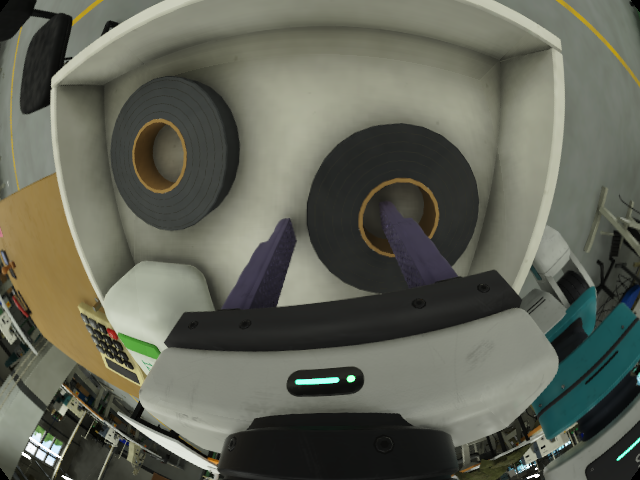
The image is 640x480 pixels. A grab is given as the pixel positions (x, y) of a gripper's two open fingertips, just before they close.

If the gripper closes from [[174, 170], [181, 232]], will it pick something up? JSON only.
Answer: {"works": true}

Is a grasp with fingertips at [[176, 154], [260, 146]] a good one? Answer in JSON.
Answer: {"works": true}

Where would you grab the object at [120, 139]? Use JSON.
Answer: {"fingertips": [[165, 72], [169, 135]]}

